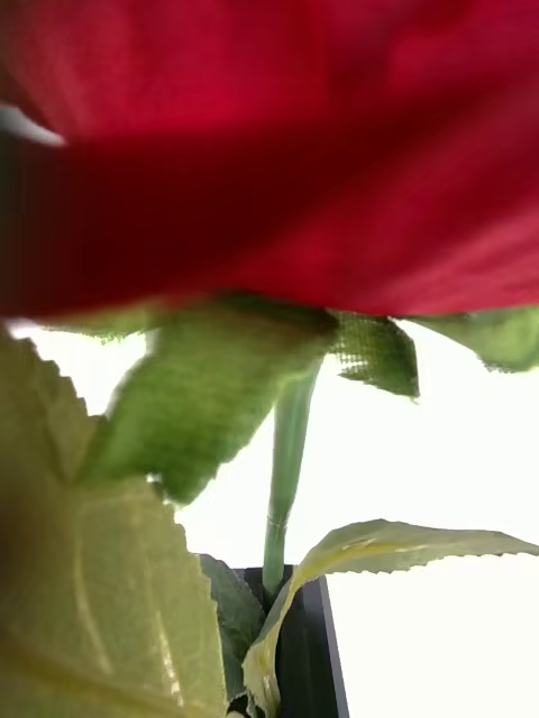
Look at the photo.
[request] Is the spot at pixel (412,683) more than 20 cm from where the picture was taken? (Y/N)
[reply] Y
